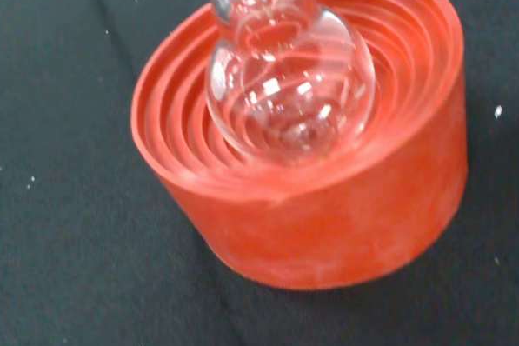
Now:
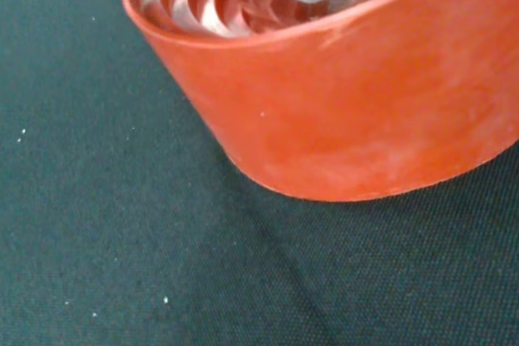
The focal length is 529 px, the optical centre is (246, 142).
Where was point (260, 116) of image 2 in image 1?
[224, 231]
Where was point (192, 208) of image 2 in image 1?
[169, 274]
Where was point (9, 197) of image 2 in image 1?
[17, 240]
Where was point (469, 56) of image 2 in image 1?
[372, 215]
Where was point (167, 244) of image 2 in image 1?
[146, 303]
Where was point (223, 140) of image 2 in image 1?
[197, 229]
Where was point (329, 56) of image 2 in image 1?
[273, 212]
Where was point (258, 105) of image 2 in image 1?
[223, 226]
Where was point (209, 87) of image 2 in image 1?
[189, 206]
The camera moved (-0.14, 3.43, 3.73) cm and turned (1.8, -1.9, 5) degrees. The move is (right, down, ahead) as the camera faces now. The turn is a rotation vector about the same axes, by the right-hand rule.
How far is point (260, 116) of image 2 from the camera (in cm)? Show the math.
In image 1: (224, 231)
Lens distortion: small
With the camera's turn undone = (224, 231) rotated by (-1.8, 1.9, -5) degrees = (250, 249)
Parallax in y = 249 - 116 = 133 px
Pixels from centre = 249 - 142 = 107 px
Depth = (focal length * move down - pixels from centre * move ahead) / parallax = (529 * 3.43 - 107 * 3.73) / 133 = (1814.47 - 399.11) / 133 = 1415.36 / 133 = 10.6 cm
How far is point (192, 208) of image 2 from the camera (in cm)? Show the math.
In image 1: (169, 274)
Lens distortion: small
With the camera's turn undone = (169, 274) rotated by (-1.8, 1.9, -5) degrees = (199, 297)
Parallax in y = 297 - 208 = 89 px
Pixels from centre = 297 - 142 = 155 px
Depth = (focal length * move down - pixels from centre * move ahead) / parallax = (529 * 3.43 - 155 * 3.73) / 89 = (1814.47 - 578.15) / 89 = 1236.32 / 89 = 13.9 cm
